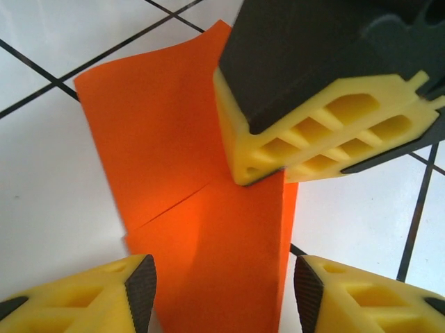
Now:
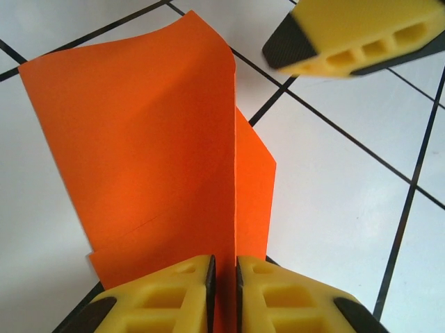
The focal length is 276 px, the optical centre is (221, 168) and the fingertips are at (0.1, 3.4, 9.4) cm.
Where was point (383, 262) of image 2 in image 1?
[401, 243]
